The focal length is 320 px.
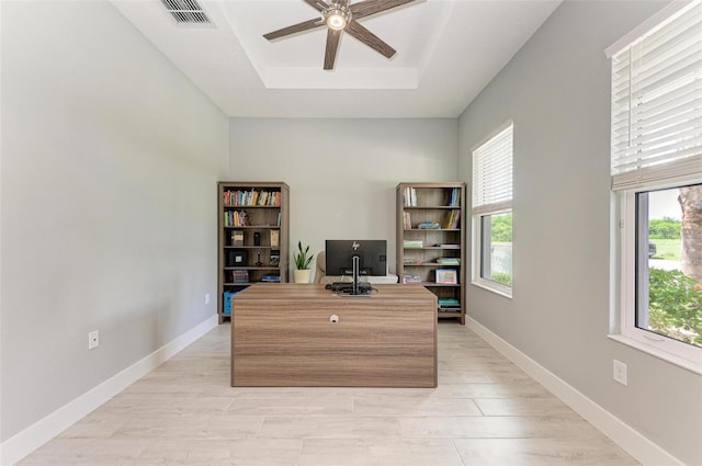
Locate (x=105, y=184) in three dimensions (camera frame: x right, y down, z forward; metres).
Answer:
(-1.76, -0.35, 2.27)

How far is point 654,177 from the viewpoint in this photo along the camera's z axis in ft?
5.25

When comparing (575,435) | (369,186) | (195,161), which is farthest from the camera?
(369,186)

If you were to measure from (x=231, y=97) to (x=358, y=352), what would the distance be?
3.29m

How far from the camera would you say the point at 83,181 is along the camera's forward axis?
2076mm

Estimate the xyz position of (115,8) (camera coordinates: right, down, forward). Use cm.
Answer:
(-174, -166, 234)

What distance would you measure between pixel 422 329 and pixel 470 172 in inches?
97.7

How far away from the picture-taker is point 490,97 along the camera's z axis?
3.43m

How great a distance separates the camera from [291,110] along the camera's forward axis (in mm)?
4227

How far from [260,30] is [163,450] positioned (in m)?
3.28

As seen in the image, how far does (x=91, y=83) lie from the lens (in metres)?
2.13

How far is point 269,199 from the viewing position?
425 cm

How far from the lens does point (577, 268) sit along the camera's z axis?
6.97ft

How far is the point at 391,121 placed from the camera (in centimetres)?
454

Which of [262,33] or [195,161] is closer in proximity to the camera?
[262,33]

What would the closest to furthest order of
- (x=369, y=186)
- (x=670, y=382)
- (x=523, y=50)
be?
(x=670, y=382) → (x=523, y=50) → (x=369, y=186)

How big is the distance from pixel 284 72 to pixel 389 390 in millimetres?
3407

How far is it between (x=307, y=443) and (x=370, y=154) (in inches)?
143

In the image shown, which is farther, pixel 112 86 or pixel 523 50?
pixel 523 50

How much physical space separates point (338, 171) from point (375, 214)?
816mm

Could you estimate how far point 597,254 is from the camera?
1952 millimetres

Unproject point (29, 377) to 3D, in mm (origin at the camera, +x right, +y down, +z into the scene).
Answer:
(-1754, 789, 1724)

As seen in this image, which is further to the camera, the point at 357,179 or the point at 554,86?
the point at 357,179
